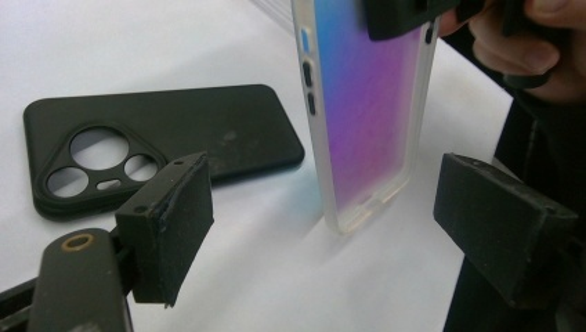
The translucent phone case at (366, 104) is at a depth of 14.4 centimeters.
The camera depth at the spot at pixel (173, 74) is 23.1 centimeters.
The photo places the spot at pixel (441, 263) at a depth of 23.9 centimeters.
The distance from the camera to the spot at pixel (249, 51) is 27.6 centimeters.
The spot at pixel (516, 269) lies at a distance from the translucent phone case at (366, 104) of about 9.4 centimeters.
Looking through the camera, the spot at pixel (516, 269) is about 6.8 centimeters away.
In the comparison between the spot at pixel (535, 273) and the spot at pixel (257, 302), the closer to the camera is the spot at pixel (535, 273).
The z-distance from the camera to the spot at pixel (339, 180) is 15.9 centimeters.
